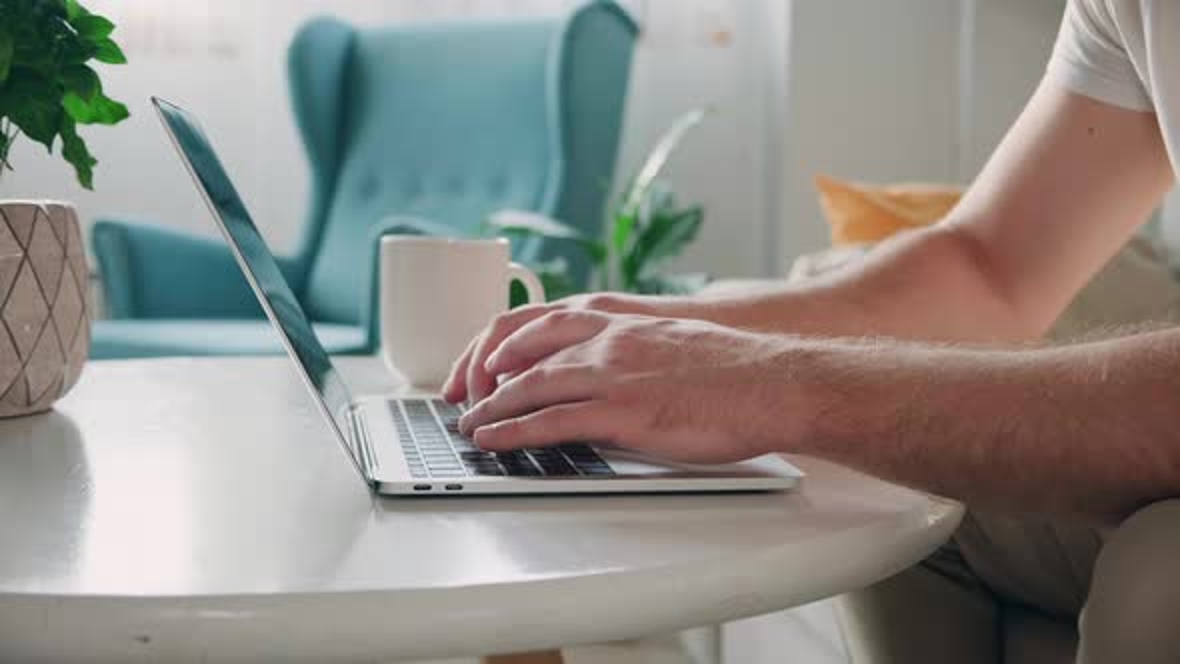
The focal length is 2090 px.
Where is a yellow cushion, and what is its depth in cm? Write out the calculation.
Location: (881, 209)
Endpoints: (825, 213), (957, 203)
Apparent span = √((957 - 825)² + (213 - 203)²) = 132 px
Actual span ≈ 15.5 cm
Distance from the camera = focal length · actual span / apparent span = 2090 · 15.5 / 132 = 245.4 cm
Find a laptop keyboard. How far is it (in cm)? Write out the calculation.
Location: (471, 461)
Endpoints: (395, 425), (611, 475)
Apparent span = √((611 - 395)² + (475 - 425)²) = 222 px
Actual span ≈ 11.1 cm
Distance from the camera = focal length · actual span / apparent span = 2090 · 11.1 / 222 = 104.5 cm
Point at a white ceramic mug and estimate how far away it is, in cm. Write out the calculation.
Location: (443, 301)
Endpoints: (385, 357), (507, 241)
Apparent span = √((507 - 385)² + (357 - 241)²) = 168 px
Actual span ≈ 11.2 cm
Distance from the camera = focal length · actual span / apparent span = 2090 · 11.2 / 168 = 139.3 cm
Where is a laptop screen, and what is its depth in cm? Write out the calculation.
Location: (261, 271)
Endpoints: (157, 99), (361, 471)
Apparent span = √((361 - 157)² + (471 - 99)²) = 424 px
Actual span ≈ 21.6 cm
Distance from the camera = focal length · actual span / apparent span = 2090 · 21.6 / 424 = 106.5 cm
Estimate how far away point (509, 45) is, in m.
3.374
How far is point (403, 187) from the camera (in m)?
3.377
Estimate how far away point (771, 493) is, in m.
1.001
